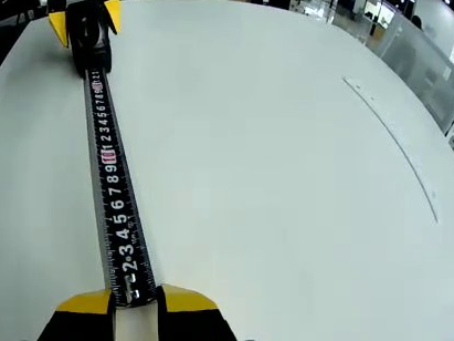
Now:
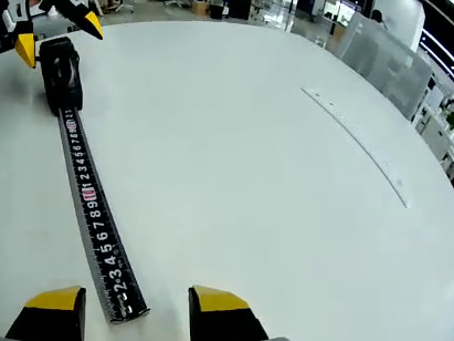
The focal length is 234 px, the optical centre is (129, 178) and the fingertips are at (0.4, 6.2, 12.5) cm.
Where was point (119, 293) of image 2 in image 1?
[128, 274]
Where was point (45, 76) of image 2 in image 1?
[72, 37]
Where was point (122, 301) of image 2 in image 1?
[130, 284]
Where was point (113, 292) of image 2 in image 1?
[120, 272]
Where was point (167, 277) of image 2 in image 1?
[184, 260]
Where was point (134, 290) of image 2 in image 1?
[145, 272]
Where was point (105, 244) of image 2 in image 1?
[119, 214]
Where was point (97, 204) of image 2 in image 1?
[116, 168]
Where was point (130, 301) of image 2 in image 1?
[139, 285]
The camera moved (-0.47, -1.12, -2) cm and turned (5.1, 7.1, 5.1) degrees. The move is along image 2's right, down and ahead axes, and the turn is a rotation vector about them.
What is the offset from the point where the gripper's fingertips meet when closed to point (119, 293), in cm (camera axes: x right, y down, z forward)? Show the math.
In image 1: (128, 274)
Lens distortion: noticeable, but triangulation still works here
Corrected for the turn = (128, 274) rotated by (-5.1, -7.1, -5.1) degrees = (108, 301)
Disparity in x = 108 - 119 = -11 px
Pixels from centre = 108 - 129 = -21 px
Depth = (focal length * move right - pixels from centre * move ahead) / disparity = (234 * (-0.47) - (-21) * (-2)) / (-11) = (-109.98 - 42) / (-11) = -151.98 / (-11) = 13.8 cm
Right of the camera ~ -0.7 cm
Down from the camera ~ 7.4 cm
Offset = (right, down, depth) - fingertips = (-0.7, 7.4, 13.8) - (0.4, 6.2, 12.5) = (-1.1, 1.2, 1.3) cm
Would the fingertips close on that exact spot? maybe
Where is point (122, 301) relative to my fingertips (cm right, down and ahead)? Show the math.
In image 1: (130, 284)
Lens distortion: noticeable, but triangulation still works here
Corrected for the turn = (130, 284) rotated by (-5.1, -7.1, -5.1) degrees = (111, 312)
Disparity in x = 111 - 122 = -11 px
Pixels from centre = 111 - 129 = -18 px
Depth = (focal length * move right - pixels from centre * move ahead) / disparity = (234 * (-0.47) - (-18) * (-2)) / (-11) = (-109.98 - 36) / (-11) = -145.98 / (-11) = 13.3 cm
Right of the camera ~ -0.4 cm
Down from the camera ~ 7.7 cm
Offset = (right, down, depth) - fingertips = (-0.4, 7.7, 13.3) - (0.4, 6.2, 12.5) = (-0.8, 1.5, 0.8) cm
Would the fingertips close on that exact spot? maybe
